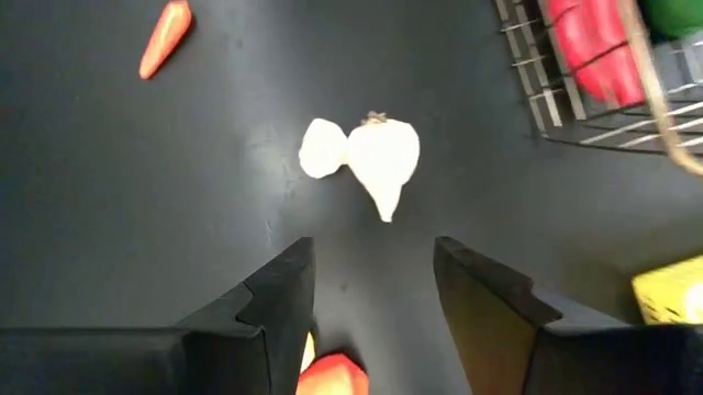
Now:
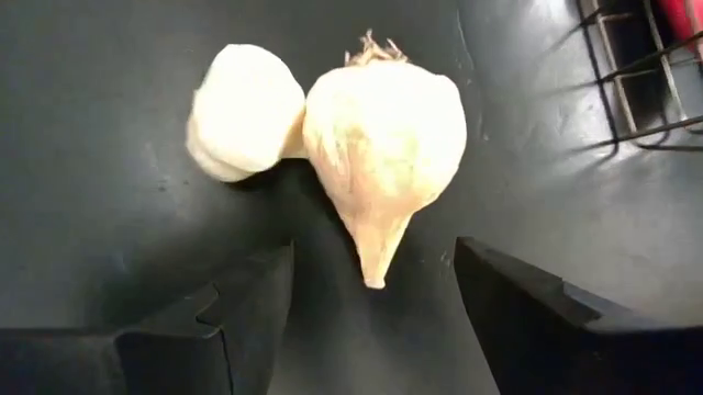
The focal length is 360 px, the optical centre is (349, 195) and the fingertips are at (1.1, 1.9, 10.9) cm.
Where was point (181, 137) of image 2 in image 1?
[297, 159]
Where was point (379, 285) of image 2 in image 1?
[388, 220]
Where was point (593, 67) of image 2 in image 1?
[520, 90]
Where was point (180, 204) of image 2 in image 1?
[298, 187]
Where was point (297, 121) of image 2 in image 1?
[344, 151]
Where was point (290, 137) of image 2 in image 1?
[342, 156]
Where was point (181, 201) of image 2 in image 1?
[298, 185]
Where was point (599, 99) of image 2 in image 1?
[522, 111]
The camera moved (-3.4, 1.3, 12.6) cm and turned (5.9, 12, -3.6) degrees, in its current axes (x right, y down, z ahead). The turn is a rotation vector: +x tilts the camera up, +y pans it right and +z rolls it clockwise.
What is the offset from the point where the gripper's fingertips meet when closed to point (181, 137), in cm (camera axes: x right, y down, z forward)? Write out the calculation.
Match in image 1: (297, 159)
Lens distortion: small
Corrected for the turn = (297, 159) rotated by (-5.9, -12, 3.6) degrees = (218, 190)
Disparity in y = 190 - 137 = 53 px
Pixels from centre = 190 - 195 = -5 px
Depth = (focal length × move down - pixels from centre × move ahead) / disparity = (360 × 1.3 - (-5) × 12.6) / 53 = (468 - (-63)) / 53 = 531 / 53 = 10.0 cm
Right of the camera = (x - centre x) × depth / focal length = (181 - 349) × 10.0 / 360 = -4.7 cm
Down from the camera = (y - centre y) × depth / focal length = (137 - 195) × 10.0 / 360 = -1.6 cm
Offset = (right, down, depth) - fingertips = (-4.7, -1.6, 10.0) - (1.1, 1.9, 10.9) = (-5.8, -3.5, -0.9) cm
Between the fingers? no
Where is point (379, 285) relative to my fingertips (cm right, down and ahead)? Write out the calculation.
Match in image 1: (388, 220)
Lens distortion: small
Corrected for the turn = (388, 220) rotated by (-5.9, -12, 3.6) degrees = (309, 258)
Disparity in x = 309 - 379 = -70 px
Pixels from centre = 309 - 349 = -40 px
Depth = (focal length × move right - pixels from centre × move ahead) / disparity = (360 × (-3.4) - (-40) × 12.6) / (-70) = (-1224 - (-504)) / (-70) = -720 / (-70) = 10.3 cm
Right of the camera = (x - centre x) × depth / focal length = (379 - 349) × 10.3 / 360 = 0.9 cm
Down from the camera = (y - centre y) × depth / focal length = (285 - 195) × 10.3 / 360 = 2.6 cm
Offset = (right, down, depth) - fingertips = (0.9, 2.6, 10.3) - (1.1, 1.9, 10.9) = (-0.2, 0.7, -0.6) cm
Between the fingers? yes
